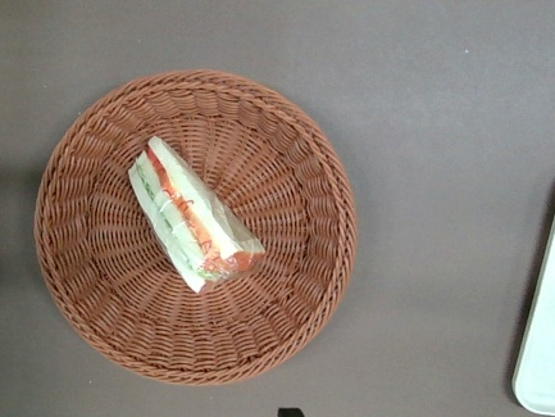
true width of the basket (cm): 29
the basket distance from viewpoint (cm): 49
